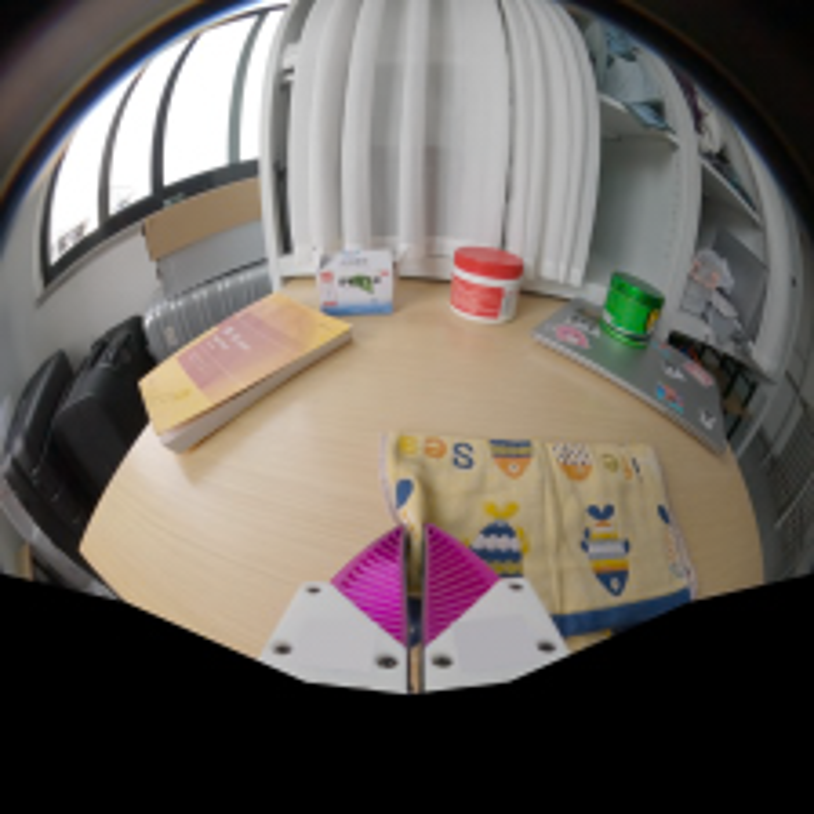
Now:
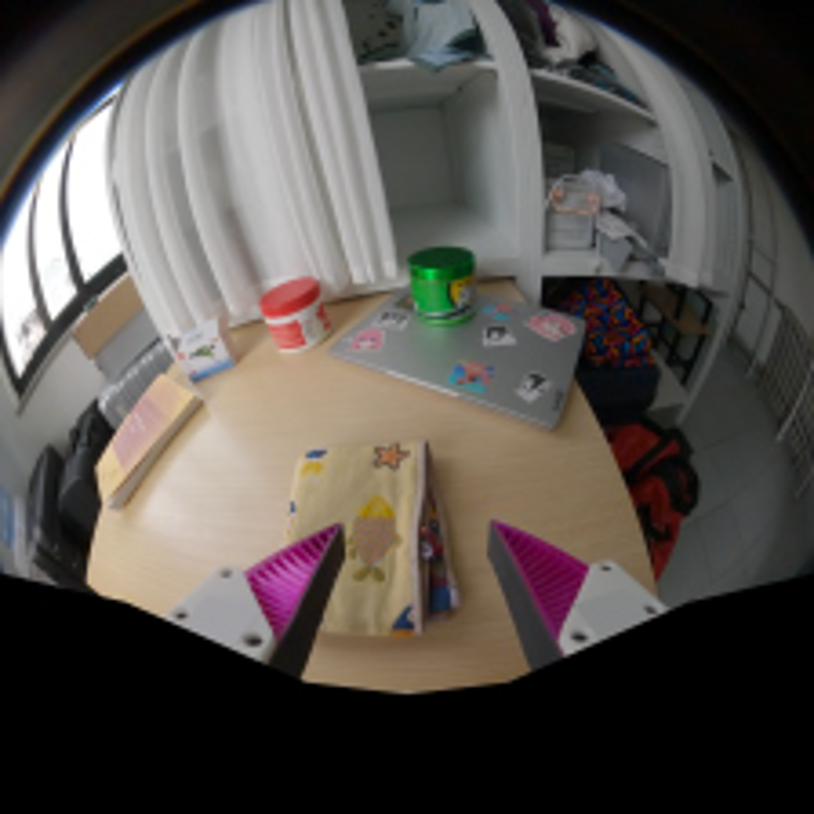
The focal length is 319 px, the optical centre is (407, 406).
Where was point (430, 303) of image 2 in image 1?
[625, 321]
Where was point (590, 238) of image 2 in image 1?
[703, 308]
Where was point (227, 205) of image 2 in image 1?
[430, 142]
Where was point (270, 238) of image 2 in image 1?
[466, 196]
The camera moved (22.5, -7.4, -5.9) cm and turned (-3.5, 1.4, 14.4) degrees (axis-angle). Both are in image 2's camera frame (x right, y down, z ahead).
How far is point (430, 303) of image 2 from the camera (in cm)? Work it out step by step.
Match in image 1: (625, 321)
Lens distortion: too large to triangulate
Depth by eye ≈ 40.5 cm
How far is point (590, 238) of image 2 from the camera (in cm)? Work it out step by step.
Match in image 1: (703, 308)
Lens distortion: too large to triangulate
Depth by eye ≈ 50.0 cm
